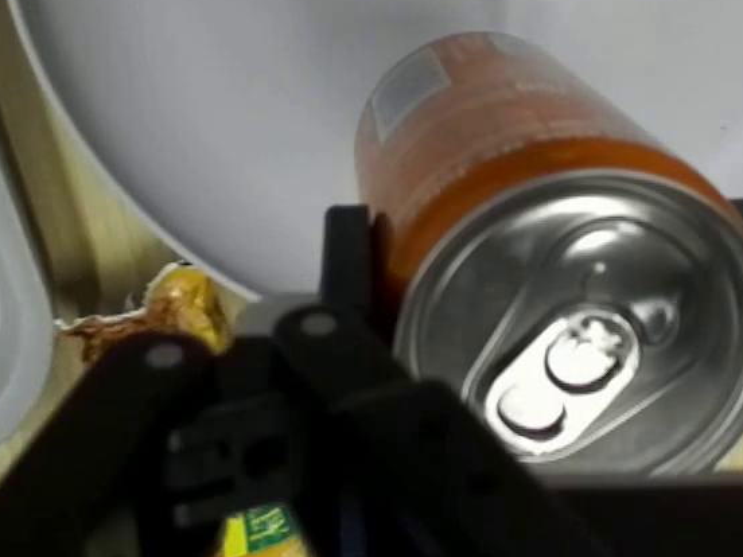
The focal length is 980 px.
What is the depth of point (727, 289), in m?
0.137
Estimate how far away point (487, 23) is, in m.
0.280
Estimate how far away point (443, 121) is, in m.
0.165
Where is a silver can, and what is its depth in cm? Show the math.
Position in the image: (590, 306)
Opposite edges: (472, 212), (742, 431)
Span in the image = √((742 - 472)² + (431 - 212)²) = 348 px
Physical span ≈ 5.1 cm
Distance = focal length · physical span / span in the image = 980 · 5.1 / 348 = 14.4 cm
